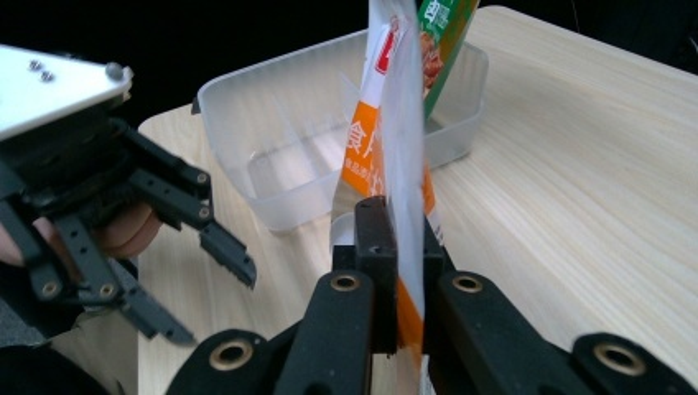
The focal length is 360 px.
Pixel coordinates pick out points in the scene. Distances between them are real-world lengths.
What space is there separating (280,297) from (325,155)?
0.17 meters

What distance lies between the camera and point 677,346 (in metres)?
0.21

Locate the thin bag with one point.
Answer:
(395,140)

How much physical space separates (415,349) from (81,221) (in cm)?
18.4

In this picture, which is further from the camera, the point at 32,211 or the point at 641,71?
the point at 641,71

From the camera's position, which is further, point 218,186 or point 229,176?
point 218,186

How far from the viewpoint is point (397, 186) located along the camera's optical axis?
78mm

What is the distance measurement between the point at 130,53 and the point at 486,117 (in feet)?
2.81

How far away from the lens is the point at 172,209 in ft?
0.65

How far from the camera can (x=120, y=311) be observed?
6.52 inches

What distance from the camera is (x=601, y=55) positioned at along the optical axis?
448mm

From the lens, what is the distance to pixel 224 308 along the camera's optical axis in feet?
0.89

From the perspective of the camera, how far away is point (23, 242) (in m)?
0.16

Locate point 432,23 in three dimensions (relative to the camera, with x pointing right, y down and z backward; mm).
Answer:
(77, -161, -330)

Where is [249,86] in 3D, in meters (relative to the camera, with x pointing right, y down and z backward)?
(-0.098, -0.110, -0.354)

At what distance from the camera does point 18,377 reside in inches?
11.97

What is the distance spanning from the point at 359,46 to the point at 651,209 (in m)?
0.30

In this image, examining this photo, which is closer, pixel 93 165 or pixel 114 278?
pixel 114 278
